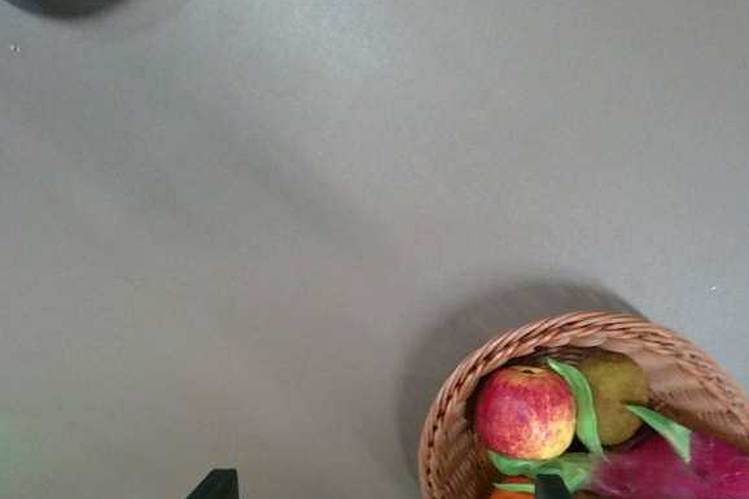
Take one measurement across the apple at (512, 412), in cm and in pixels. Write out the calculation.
True span ~ 7.2 cm
Edges: (474, 412), (576, 412)
Span in the image = 576 - 474 = 102 px
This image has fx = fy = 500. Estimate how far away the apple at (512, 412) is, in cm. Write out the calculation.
Depth = focal length * true span / span in the image = 500 * 7.2 / 102 = 35.3 cm
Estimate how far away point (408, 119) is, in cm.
39.3
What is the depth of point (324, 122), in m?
0.400
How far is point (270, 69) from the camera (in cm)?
39.5
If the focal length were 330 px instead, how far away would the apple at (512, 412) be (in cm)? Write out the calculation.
Depth = focal length * true span / span in the image = 330 * 7.2 / 102 = 23.3 cm
